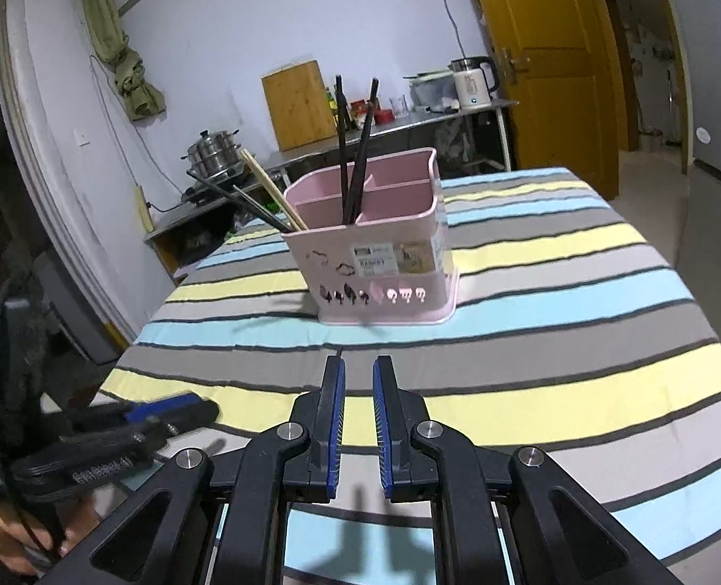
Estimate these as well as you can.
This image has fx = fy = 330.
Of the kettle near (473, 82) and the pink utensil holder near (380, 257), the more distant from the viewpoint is the kettle.
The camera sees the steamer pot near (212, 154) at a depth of 50.9in.
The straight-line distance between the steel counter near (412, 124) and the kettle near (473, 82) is 13.6in.
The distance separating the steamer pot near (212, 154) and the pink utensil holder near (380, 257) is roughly 53.8in.
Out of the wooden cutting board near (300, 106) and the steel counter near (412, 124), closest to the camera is the steel counter.
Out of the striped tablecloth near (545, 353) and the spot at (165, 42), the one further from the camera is the spot at (165, 42).
